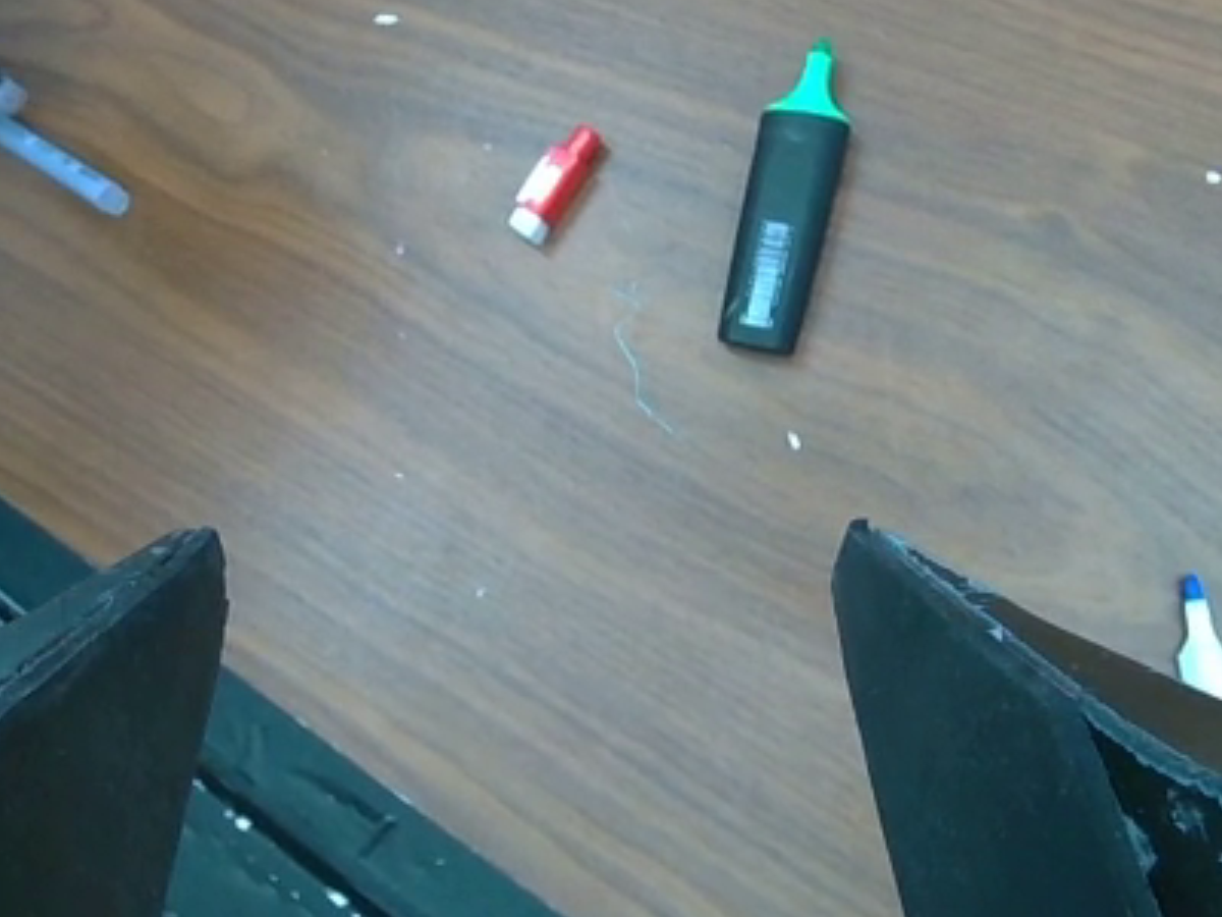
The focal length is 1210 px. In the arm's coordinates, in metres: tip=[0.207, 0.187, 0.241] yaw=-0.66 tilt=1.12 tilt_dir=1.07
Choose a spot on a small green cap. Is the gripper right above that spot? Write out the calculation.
Small green cap: pixel (808, 96)
Spot straight below the gripper: (782, 620)
Gap right in the picture ≈ 0.018 m
Gap up in the picture ≈ 0.157 m
Picture right, in the arm's axes = (cos(yaw), sin(yaw)) = (cos(-0.66), sin(-0.66)) = (0.790, -0.613)
Picture up, in the arm's axes = (-sin(yaw), cos(yaw)) = (0.613, 0.790)
Move = gap right × picture right + gap up × picture up = 0.018 × (0.790, -0.613) + 0.157 × (0.613, 0.790) = (0.110, 0.113) m
New position = tip + move = (0.207, 0.187) + (0.110, 0.113) = (0.317, 0.300) m
Length of the move = √(0.110² + 0.113²) = 0.158 m
Lined up (within 0.02 m)? 0.158 ≥ 0.02, so no
